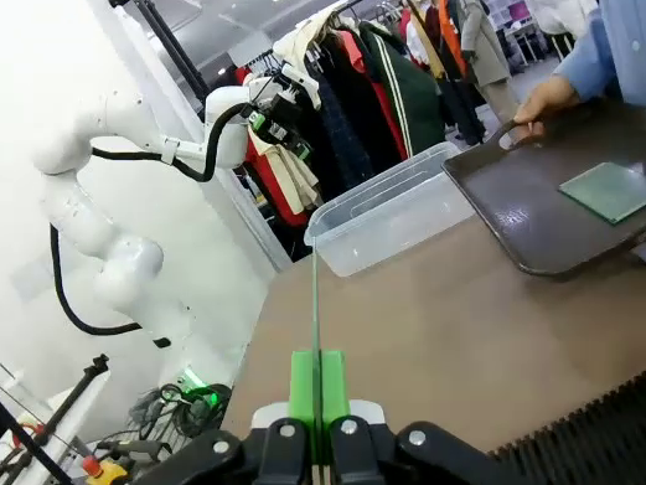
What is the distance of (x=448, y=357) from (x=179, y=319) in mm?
681

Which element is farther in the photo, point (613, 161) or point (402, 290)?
point (402, 290)

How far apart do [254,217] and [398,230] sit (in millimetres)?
1703

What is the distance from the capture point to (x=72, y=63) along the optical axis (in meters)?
1.770

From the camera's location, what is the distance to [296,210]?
2.188 m

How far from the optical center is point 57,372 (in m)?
2.421

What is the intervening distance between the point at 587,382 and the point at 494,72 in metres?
3.069

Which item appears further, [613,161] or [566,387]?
[613,161]

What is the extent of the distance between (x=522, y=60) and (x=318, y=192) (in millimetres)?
5855

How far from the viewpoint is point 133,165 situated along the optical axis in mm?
1958

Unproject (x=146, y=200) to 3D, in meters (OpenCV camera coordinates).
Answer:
(-0.833, -0.202, 2.006)

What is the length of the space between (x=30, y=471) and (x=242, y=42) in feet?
22.207

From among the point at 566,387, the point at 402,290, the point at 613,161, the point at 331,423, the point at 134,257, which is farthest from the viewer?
the point at 134,257

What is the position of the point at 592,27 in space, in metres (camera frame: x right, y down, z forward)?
(0.439, -0.350, 0.577)

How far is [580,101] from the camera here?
0.587 metres

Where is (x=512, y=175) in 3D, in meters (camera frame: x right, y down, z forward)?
(0.259, -0.092, 0.571)

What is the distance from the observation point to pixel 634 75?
435 millimetres

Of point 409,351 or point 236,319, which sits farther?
point 236,319

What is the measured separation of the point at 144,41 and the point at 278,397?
2.215 metres

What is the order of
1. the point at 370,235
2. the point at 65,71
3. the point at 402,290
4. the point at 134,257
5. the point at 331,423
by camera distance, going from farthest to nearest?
the point at 65,71
the point at 134,257
the point at 370,235
the point at 402,290
the point at 331,423

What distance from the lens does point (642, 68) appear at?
0.410 meters

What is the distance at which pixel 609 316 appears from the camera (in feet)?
1.267

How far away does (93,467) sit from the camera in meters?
0.776
